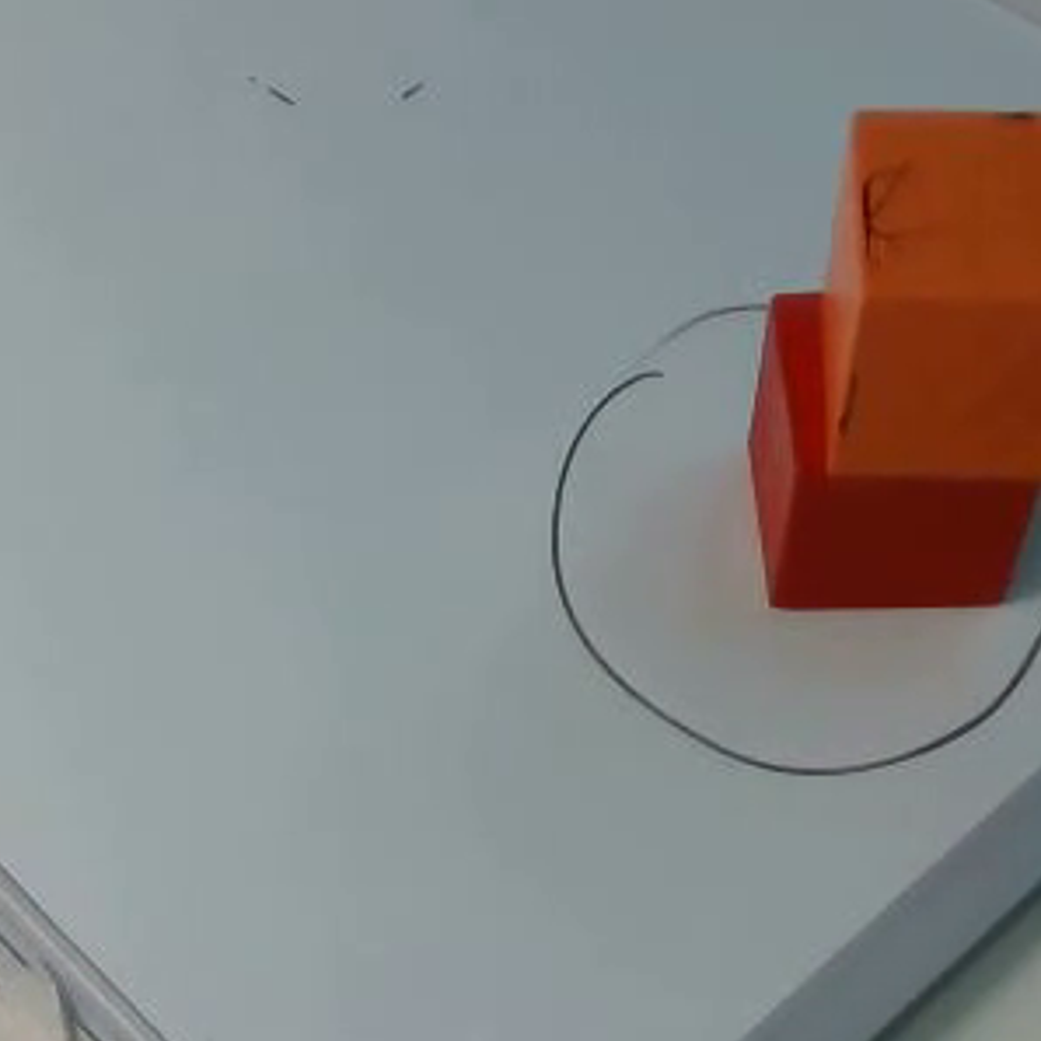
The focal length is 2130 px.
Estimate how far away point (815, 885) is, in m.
0.44
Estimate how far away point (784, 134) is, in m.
0.57
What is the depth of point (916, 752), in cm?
45.7
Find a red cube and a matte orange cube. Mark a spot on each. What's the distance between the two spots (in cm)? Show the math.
Red cube: at (854, 543), depth ≈ 45.9 cm
Matte orange cube: at (983, 242), depth ≈ 40.1 cm
Gap in the image plane ≈ 5.2 cm
Depth gap = 45.9 − 40.1 = 5.8 cm
Total distance = √(gap in the image plane² + depth gap²) = √(5.2² + 5.8²) = 7.8 cm
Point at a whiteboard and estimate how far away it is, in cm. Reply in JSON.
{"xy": [92, 260], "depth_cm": 56.7}
